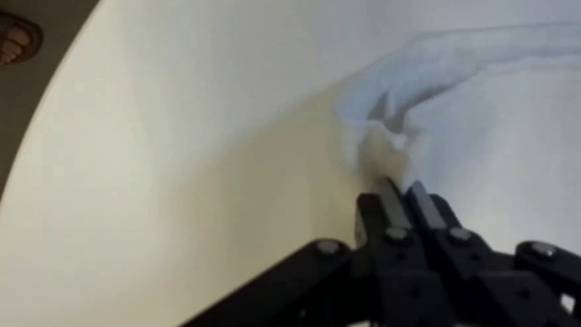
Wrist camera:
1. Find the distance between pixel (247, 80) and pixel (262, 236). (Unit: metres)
Approximately 0.086 metres.
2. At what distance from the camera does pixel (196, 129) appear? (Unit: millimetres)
Approximately 256 millimetres.
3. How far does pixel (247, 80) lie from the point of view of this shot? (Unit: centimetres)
That's 24.5 centimetres.
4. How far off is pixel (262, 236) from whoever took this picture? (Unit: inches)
Close to 10.6 inches.
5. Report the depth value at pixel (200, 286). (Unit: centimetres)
Roughly 28.5 centimetres from the viewpoint.
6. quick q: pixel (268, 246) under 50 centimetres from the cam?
yes
